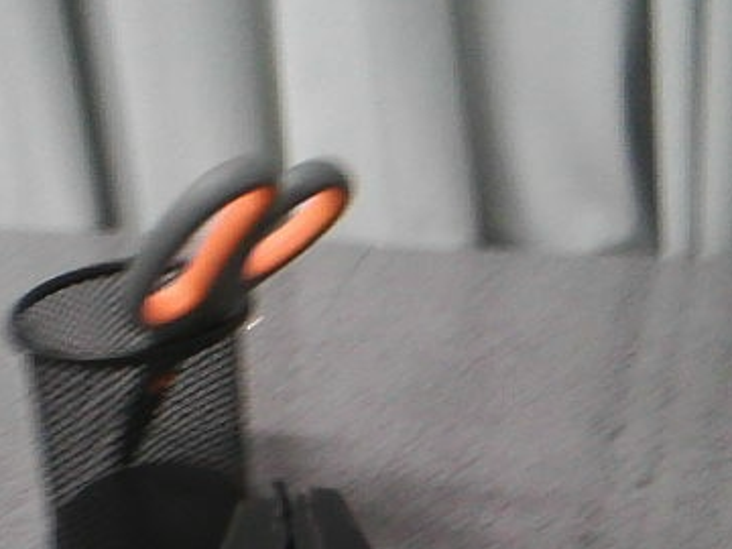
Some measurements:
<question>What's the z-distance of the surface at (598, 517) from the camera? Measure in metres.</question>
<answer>0.385 metres</answer>
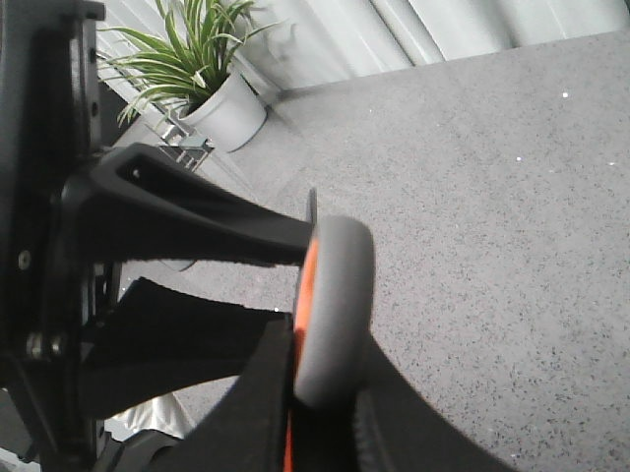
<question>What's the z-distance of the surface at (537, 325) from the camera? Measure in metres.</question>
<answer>0.386 metres</answer>
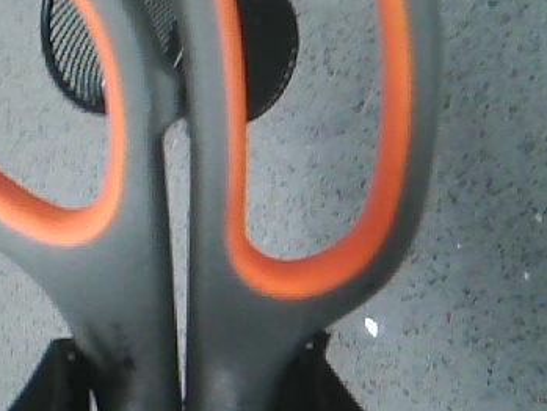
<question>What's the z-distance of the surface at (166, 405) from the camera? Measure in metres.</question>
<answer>0.114 metres</answer>
